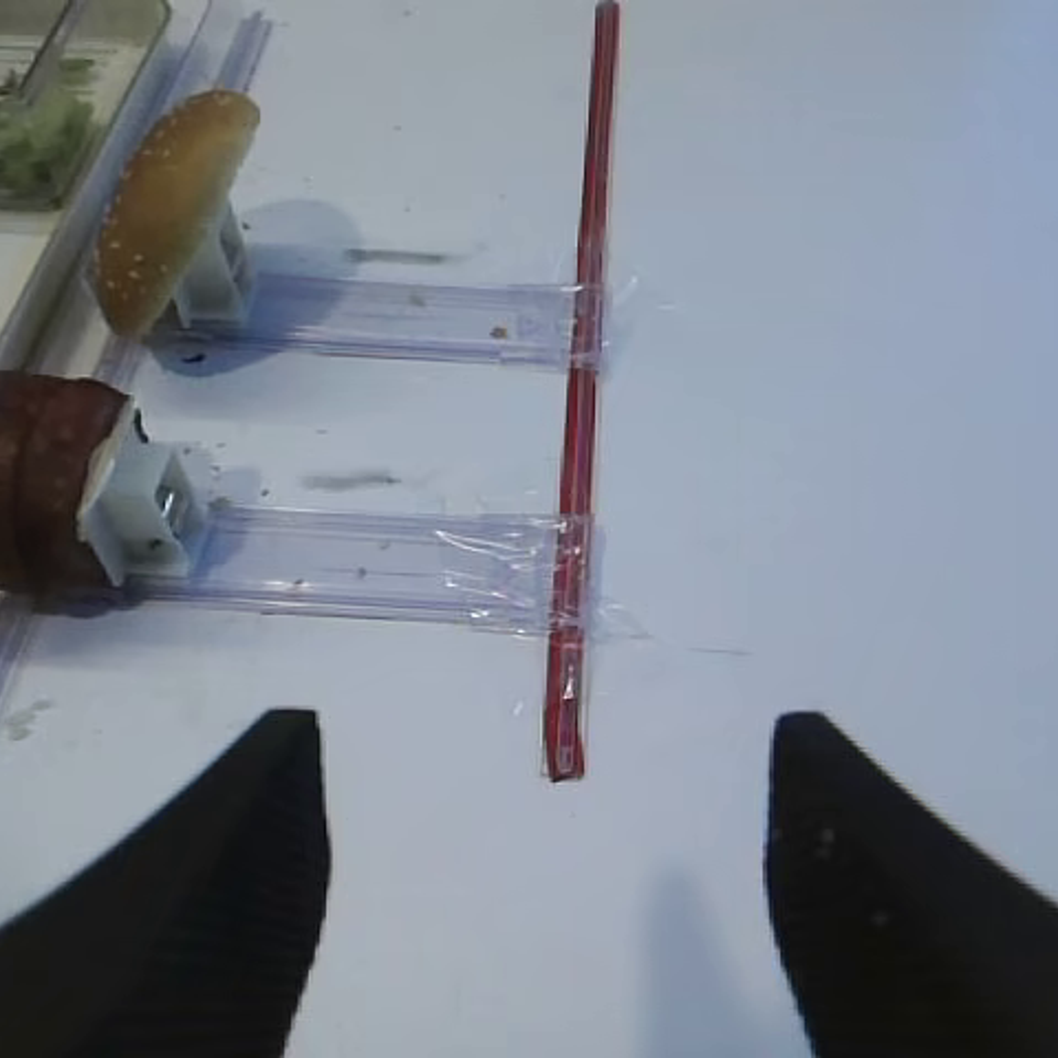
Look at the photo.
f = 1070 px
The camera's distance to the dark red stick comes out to thirty-four centimetres.
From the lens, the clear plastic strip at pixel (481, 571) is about thirty-four centimetres away.
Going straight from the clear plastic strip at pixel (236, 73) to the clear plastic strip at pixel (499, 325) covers twenty centimetres.
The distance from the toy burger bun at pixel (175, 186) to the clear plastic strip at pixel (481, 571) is fifteen centimetres.
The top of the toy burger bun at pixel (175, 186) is nine centimetres above the table.
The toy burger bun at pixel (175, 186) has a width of three centimetres.
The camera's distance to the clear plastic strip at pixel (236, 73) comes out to fifty centimetres.
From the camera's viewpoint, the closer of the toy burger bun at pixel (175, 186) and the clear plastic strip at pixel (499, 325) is the toy burger bun.
